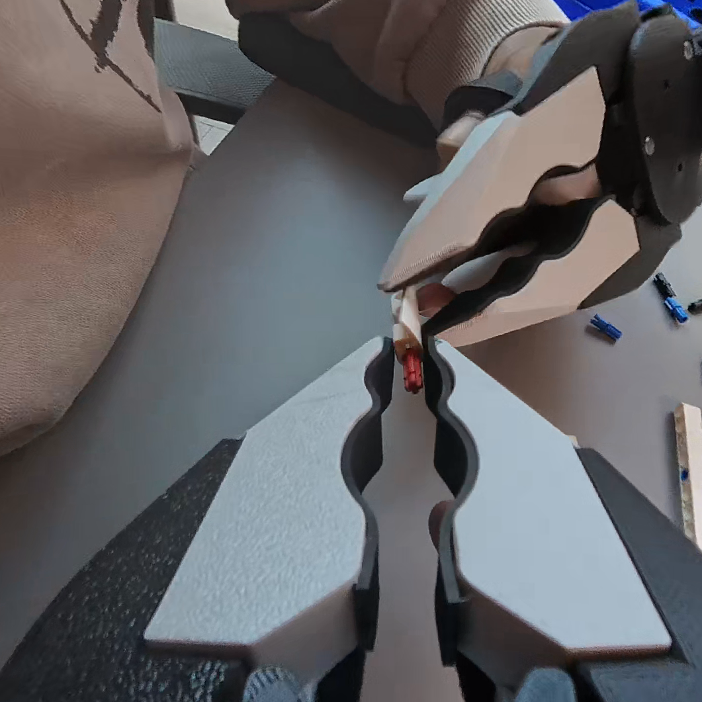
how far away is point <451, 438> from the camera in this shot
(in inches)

Looks like 3.9 inches.

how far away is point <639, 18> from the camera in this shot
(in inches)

Looks like 7.1 inches.

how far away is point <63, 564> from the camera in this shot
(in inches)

Looks like 6.6 inches.

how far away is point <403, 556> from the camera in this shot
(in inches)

Looks like 6.9 inches.

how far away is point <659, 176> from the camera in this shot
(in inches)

Looks like 7.4 inches.

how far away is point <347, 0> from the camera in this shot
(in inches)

Looks like 11.3 inches.

